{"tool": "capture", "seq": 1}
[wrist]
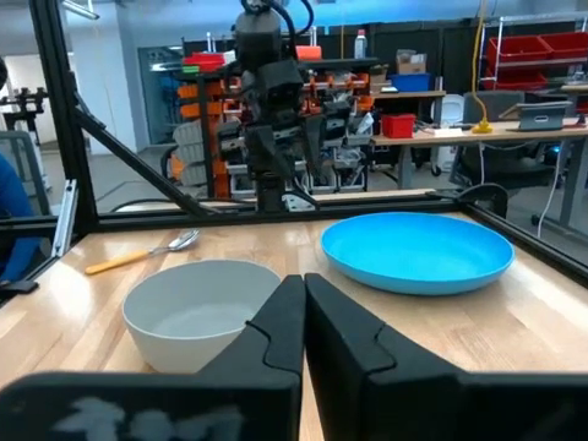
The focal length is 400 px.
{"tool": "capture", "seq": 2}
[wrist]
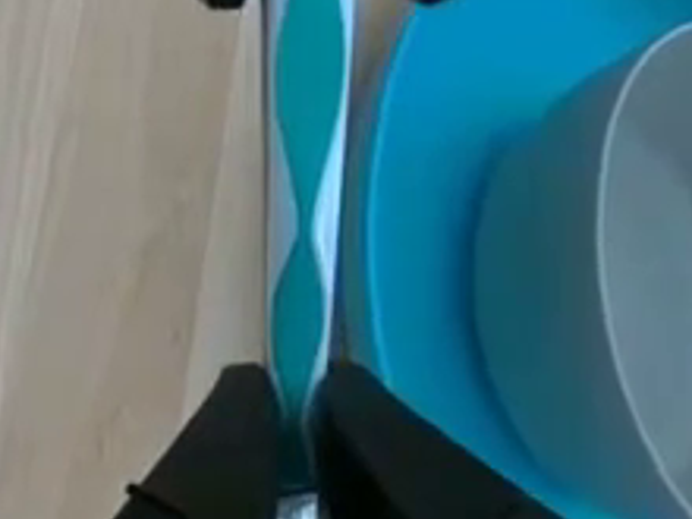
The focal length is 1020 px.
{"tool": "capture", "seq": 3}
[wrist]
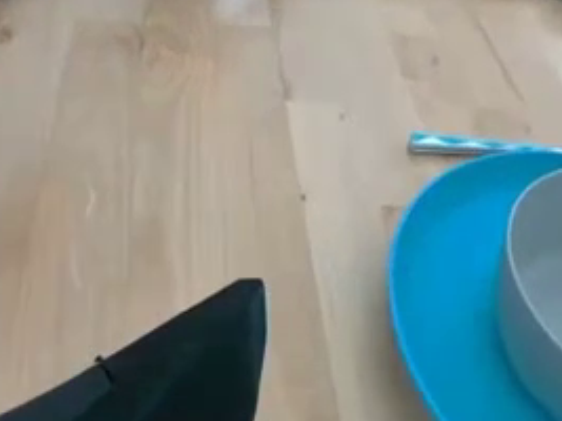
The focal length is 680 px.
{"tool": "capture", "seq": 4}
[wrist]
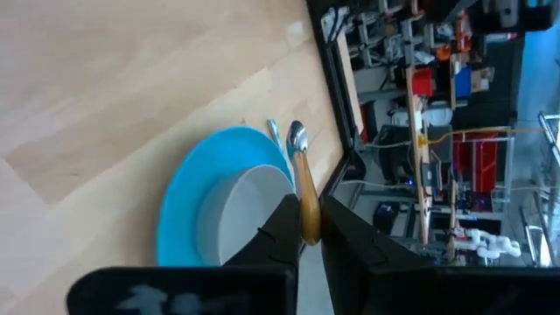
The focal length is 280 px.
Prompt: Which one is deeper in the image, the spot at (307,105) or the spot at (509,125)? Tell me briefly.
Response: The spot at (509,125) lies farther out.

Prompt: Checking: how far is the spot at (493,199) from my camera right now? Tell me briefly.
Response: About 394.5 cm from the camera.

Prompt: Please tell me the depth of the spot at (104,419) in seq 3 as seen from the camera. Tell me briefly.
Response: Somewhere near 6.6 cm.

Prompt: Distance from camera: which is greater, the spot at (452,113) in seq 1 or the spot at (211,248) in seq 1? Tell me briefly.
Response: The spot at (452,113) in seq 1 is the farther one.

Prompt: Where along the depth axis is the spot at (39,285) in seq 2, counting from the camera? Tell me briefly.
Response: 23.0 cm, roughly.

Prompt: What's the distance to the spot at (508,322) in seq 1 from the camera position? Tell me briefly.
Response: About 42.2 cm from the camera.

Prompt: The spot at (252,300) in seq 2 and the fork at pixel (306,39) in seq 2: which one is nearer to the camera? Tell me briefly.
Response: The fork at pixel (306,39) in seq 2 is the nearer one.

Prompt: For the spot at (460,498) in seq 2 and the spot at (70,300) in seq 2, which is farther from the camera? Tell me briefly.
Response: The spot at (70,300) in seq 2 is farther.

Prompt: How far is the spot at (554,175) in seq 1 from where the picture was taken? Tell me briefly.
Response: Maybe 295.1 cm.

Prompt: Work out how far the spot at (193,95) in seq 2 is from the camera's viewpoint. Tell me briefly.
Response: Depth: 26.7 cm.

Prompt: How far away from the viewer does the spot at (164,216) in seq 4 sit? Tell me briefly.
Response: Approximately 27.4 cm.

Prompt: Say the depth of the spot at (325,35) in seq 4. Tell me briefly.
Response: Roughly 60.1 cm.

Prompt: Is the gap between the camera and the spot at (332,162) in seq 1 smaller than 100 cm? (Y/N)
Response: N

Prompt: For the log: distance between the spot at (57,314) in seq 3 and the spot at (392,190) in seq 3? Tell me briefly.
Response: Straight line: 19.7 cm.

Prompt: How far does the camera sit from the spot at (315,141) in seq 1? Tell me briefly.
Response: 51.1 cm, roughly.

